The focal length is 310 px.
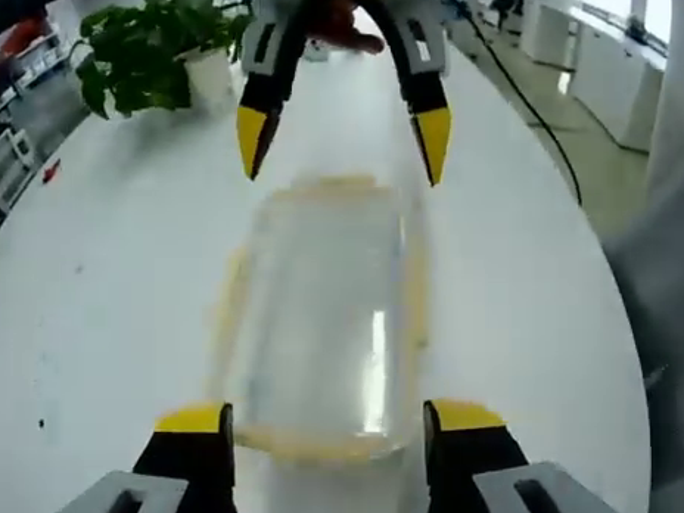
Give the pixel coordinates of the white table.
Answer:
(83, 317)

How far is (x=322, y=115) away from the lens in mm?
419

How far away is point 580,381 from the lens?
7.00 inches

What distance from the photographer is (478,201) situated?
29.3cm

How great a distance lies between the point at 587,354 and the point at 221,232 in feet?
1.180

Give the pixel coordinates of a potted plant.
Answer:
(151, 44)

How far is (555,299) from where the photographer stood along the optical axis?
0.221 meters

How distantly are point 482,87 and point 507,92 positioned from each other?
220.9cm

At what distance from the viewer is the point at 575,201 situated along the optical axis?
0.283 m

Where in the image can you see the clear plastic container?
[320,317]

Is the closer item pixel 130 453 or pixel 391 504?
pixel 391 504

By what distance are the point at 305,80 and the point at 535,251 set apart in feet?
1.581

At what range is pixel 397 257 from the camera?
0.264 m

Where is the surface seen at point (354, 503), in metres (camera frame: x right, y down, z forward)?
(0.010, 0.158, 0.154)

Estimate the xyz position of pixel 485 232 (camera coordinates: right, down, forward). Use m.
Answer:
(0.135, -0.023, 0.270)

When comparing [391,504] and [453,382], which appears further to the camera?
[453,382]

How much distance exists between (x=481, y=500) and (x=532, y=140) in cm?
43.9

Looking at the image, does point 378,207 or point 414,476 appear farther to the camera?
point 378,207

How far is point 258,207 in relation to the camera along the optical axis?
31.7 cm

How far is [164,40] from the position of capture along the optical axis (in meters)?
0.326
